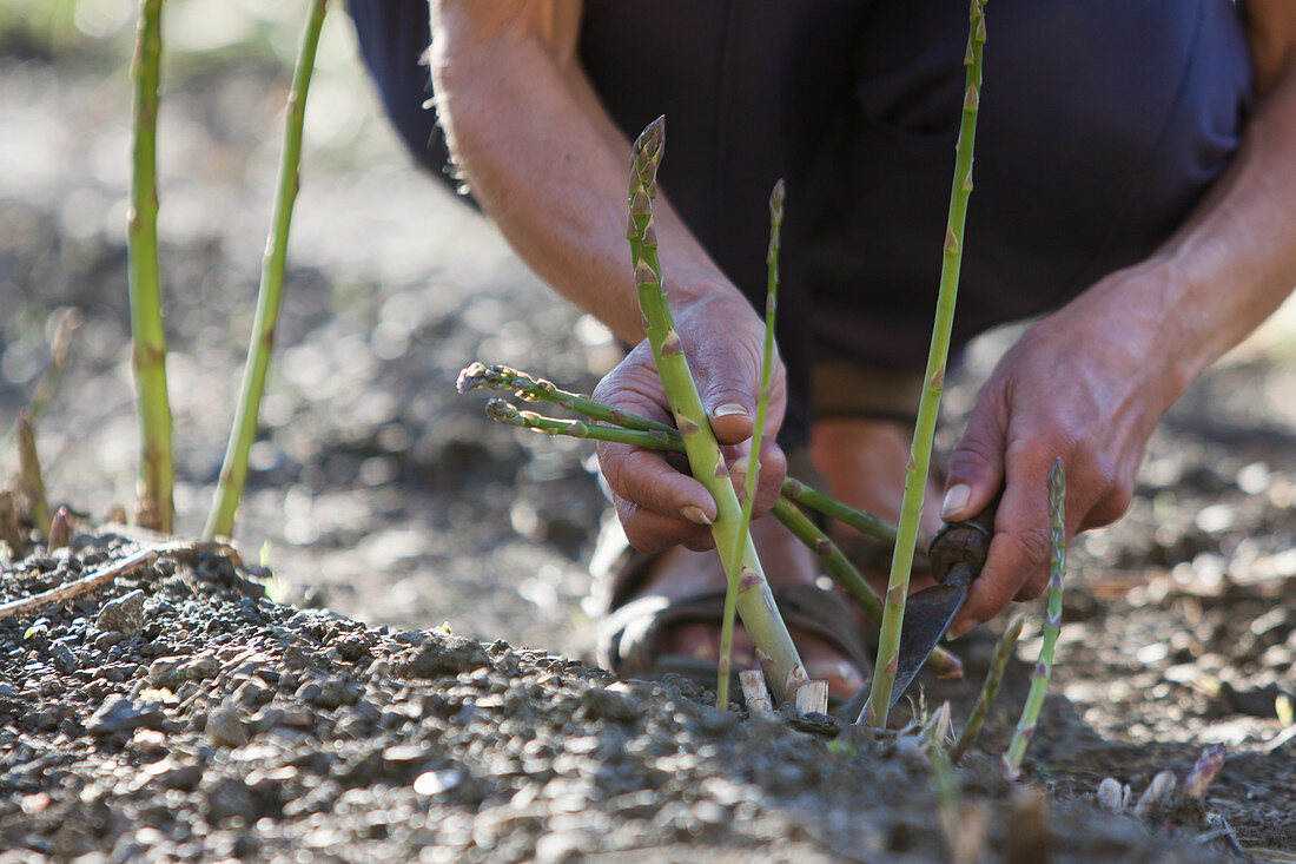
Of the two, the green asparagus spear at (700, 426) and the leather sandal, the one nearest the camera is the green asparagus spear.
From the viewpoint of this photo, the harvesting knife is 768 mm away.
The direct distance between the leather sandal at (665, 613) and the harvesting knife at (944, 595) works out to 191 mm.
